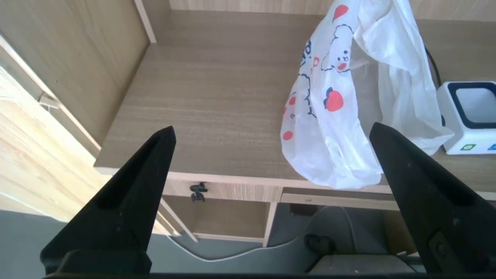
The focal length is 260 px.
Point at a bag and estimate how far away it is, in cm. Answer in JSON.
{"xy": [364, 80], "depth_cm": 49.5}
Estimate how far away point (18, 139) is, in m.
0.449
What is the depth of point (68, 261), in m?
0.064
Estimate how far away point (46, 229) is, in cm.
106.4
